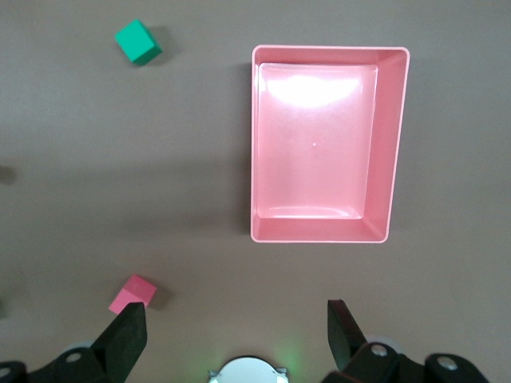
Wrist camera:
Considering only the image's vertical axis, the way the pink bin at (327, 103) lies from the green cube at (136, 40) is down.
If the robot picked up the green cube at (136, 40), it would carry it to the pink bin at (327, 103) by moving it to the right in the frame.
